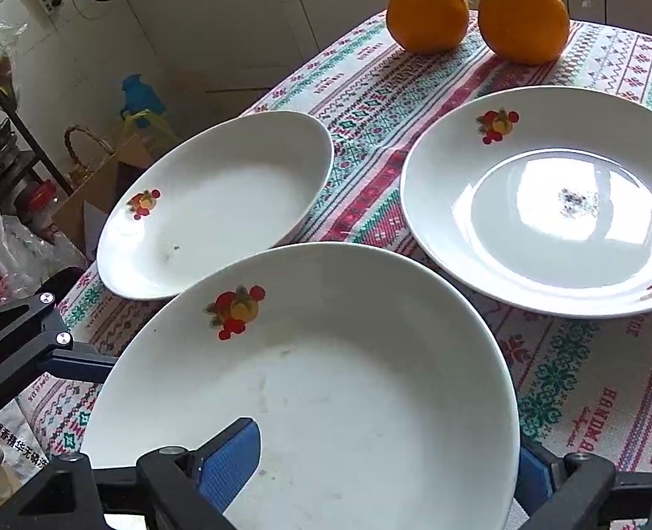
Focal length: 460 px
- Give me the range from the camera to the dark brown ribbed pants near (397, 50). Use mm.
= Not in frame.
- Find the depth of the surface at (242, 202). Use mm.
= 334
